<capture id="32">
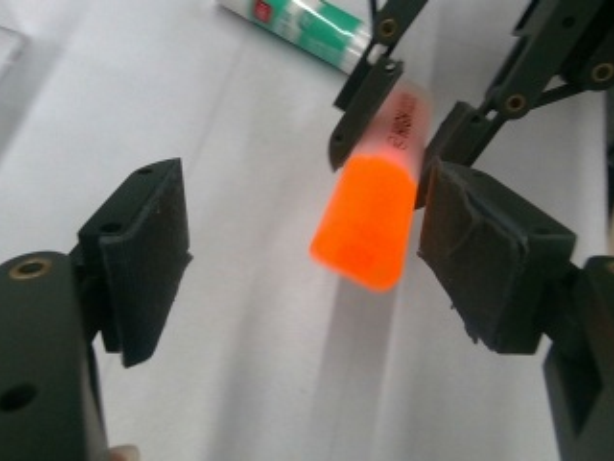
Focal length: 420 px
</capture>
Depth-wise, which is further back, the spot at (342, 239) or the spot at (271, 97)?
the spot at (271, 97)
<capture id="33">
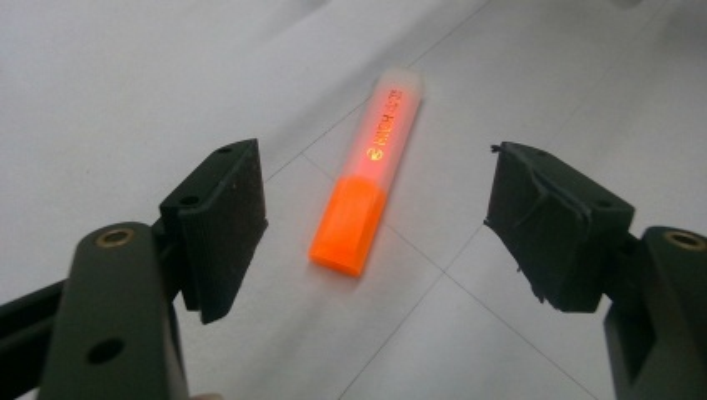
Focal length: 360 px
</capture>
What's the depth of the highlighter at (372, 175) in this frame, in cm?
16.7 centimeters
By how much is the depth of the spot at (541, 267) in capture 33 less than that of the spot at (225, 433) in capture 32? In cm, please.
6.7 centimeters
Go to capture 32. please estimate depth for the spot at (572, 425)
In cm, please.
6.7 centimeters
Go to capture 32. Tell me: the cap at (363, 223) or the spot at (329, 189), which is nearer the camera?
the cap at (363, 223)
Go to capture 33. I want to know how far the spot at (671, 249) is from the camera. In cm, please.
6.9 centimeters
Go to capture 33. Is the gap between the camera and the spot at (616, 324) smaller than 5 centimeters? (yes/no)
no
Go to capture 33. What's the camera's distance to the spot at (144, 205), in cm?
17.2 centimeters
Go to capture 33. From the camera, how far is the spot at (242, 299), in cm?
15.3 centimeters
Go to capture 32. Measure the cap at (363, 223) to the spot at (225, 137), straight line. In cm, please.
11.0 centimeters
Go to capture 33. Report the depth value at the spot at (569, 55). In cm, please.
22.8 centimeters
